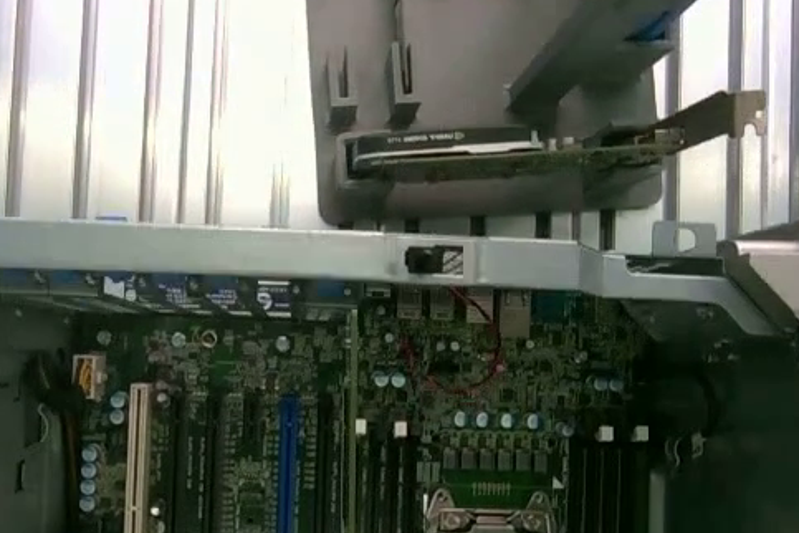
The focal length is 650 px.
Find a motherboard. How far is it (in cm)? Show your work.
Position in the image: (392, 434)
Opposite edges: (78, 474), (568, 465)
Span in the image = √((568 − 78)² + (474 − 465)²) = 490 px
Actual span ≈ 27.3 cm
Distance from the camera = focal length × actual span / span in the image = 650 × 27.3 / 490 = 36.2 cm
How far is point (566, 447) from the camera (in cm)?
37.0
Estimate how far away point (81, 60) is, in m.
0.39
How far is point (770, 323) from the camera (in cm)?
23.9
